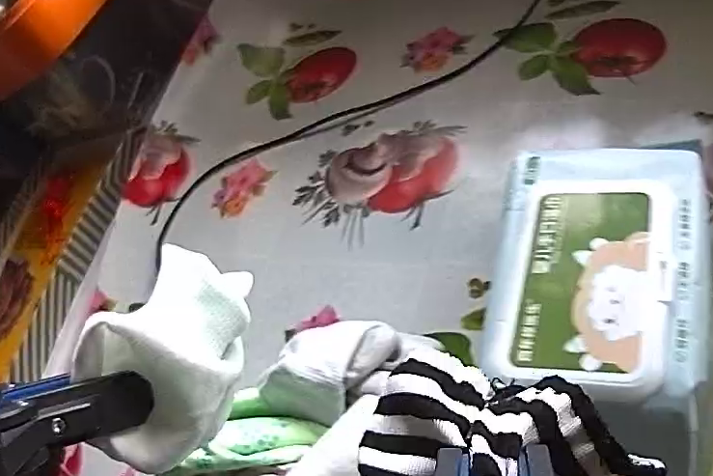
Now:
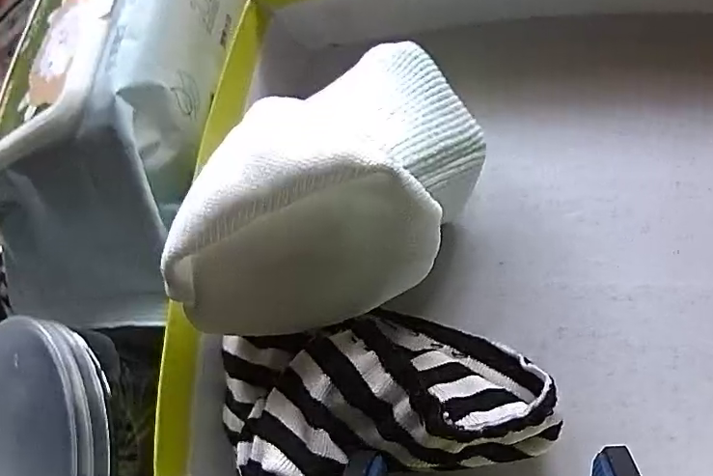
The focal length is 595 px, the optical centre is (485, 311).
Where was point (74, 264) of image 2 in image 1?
out of view
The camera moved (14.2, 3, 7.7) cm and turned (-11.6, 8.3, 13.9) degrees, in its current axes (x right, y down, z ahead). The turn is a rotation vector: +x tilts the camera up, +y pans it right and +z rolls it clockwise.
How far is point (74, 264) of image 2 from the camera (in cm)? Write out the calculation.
Same point in image 1: out of view, so can't triangulate
Depth ~ 15.6 cm
